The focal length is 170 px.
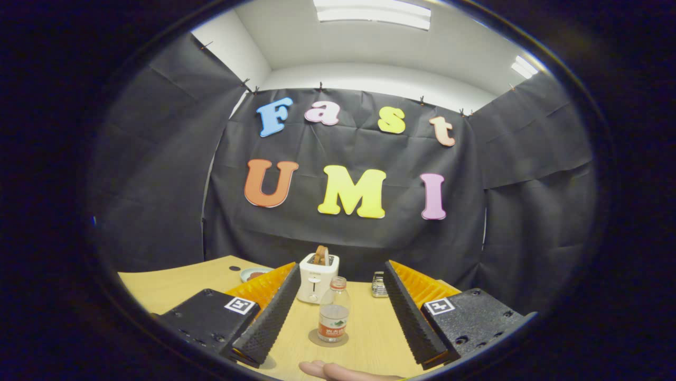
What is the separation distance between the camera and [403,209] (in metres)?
0.870

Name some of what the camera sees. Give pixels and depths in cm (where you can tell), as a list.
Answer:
- coaster (317,341)
- clear bottle (334,311)
- toaster (316,278): 46.4 cm

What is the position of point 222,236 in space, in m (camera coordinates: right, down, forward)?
(-0.745, 0.281, 0.864)

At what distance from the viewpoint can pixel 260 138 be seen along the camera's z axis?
101.5cm

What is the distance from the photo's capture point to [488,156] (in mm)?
839

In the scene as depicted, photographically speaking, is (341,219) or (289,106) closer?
(341,219)

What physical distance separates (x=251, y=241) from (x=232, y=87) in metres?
1.376

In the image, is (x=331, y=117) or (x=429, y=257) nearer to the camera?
(x=429, y=257)

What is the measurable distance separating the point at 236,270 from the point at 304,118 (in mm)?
1093

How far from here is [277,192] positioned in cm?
91.0

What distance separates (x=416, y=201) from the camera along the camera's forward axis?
34.47 inches

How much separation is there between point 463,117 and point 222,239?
207.6 cm

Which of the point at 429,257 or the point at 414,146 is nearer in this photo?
the point at 429,257

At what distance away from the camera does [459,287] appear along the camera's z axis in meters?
0.759

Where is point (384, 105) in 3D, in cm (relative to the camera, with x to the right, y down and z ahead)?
(30.4, -76.6, 107.2)

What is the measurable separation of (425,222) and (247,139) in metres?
1.275

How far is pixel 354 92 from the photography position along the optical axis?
1.102 metres

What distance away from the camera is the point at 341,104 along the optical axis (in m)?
1.069
